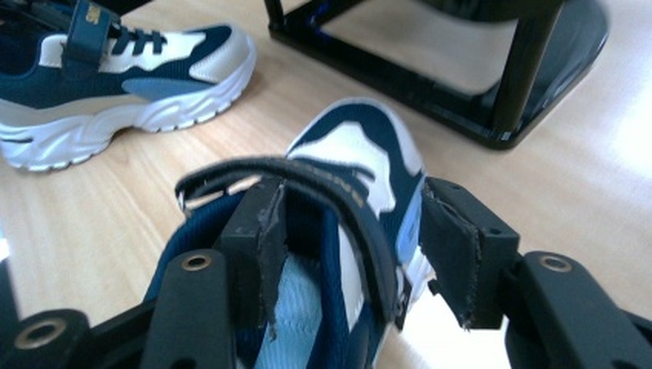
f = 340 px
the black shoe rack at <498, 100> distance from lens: 8 in
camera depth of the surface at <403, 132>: 7 in
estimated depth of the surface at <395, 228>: 5 in
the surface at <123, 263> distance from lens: 8 in
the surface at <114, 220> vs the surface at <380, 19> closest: The surface at <114, 220>
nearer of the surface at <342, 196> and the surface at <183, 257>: The surface at <183, 257>
